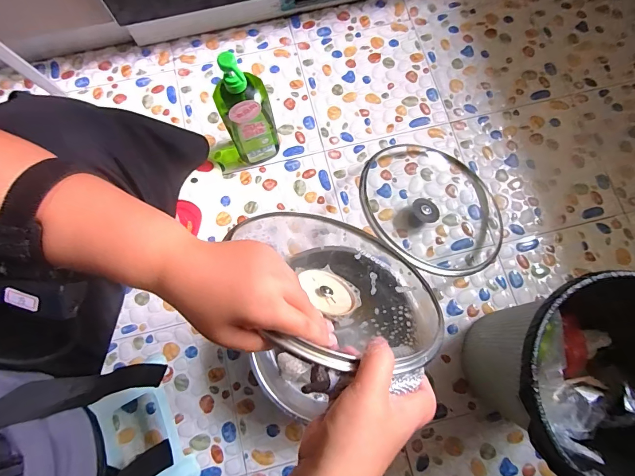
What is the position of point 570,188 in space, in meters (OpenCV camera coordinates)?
(0.550, -0.108, 0.767)

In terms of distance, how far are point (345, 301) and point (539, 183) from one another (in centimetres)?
62.1

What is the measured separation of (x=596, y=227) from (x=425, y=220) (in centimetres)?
37.1

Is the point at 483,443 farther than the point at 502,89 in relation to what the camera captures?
No

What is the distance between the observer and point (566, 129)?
0.801 meters

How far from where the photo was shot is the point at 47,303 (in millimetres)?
272

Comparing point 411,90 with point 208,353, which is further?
point 411,90

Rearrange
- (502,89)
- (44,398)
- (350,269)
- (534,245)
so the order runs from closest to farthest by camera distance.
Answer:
(44,398), (350,269), (534,245), (502,89)

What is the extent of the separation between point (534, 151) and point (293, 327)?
773 mm

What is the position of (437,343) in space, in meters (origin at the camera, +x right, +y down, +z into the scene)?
(0.115, 0.101, 0.336)

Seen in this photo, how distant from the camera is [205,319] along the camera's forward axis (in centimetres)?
26.6

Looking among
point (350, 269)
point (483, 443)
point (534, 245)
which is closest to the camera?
point (350, 269)

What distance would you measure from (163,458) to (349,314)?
1.006 feet

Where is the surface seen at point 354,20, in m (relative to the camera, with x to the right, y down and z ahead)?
(0.092, -0.546, 0.885)

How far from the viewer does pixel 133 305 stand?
0.722 m

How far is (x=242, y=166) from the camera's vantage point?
796mm

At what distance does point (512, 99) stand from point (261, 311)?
834 mm

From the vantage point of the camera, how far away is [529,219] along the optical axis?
2.478 feet

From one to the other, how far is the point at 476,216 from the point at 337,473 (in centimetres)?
66.5

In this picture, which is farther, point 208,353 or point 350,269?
point 208,353

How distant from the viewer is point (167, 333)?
2.353 ft

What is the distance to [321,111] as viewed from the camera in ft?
2.733

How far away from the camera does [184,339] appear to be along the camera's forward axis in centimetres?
71.4
